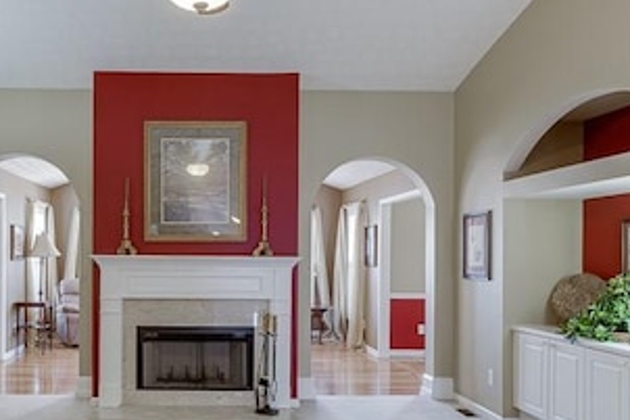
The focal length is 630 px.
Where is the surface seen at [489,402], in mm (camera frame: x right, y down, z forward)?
(1406, 1612, 5555)

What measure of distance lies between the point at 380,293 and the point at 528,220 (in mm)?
3564

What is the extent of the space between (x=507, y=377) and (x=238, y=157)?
2.85 metres

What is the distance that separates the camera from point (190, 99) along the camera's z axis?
18.5 feet

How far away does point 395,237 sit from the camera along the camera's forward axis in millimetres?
8964

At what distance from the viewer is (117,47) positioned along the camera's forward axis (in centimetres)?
520

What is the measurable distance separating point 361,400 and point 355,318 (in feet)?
11.2

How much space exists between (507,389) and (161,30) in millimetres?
3987

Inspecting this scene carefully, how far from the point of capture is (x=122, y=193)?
5.46 m

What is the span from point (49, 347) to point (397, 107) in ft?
19.0

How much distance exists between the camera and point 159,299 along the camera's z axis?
5338mm

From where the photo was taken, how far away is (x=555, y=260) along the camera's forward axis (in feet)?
17.7

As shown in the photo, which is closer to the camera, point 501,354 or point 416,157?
point 501,354

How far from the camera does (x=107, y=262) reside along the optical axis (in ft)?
17.1

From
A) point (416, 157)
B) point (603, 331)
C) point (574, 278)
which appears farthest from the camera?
point (416, 157)

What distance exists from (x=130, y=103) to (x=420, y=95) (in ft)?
8.92

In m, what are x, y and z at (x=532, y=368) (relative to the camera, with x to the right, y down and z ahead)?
(1.58, 1.20, 5.07)

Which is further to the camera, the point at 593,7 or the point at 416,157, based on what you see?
the point at 416,157

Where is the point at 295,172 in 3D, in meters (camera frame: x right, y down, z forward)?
(-0.21, -0.33, 5.80)

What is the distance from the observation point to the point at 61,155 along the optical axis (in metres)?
5.57

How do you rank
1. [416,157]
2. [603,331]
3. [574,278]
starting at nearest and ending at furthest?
[603,331]
[574,278]
[416,157]

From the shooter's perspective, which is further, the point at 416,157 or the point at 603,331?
the point at 416,157

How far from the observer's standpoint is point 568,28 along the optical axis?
187 inches
